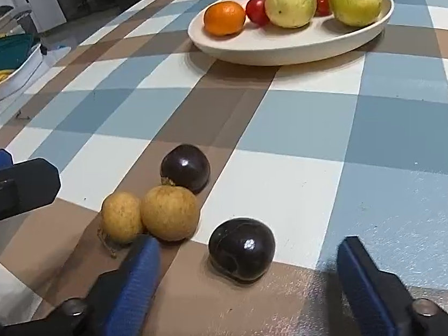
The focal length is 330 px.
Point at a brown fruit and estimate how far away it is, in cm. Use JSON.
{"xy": [170, 209], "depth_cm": 14.4}
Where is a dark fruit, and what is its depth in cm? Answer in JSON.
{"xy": [242, 247], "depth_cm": 12.5}
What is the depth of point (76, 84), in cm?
34.6
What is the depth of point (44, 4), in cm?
259.6
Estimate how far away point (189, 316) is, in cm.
12.9
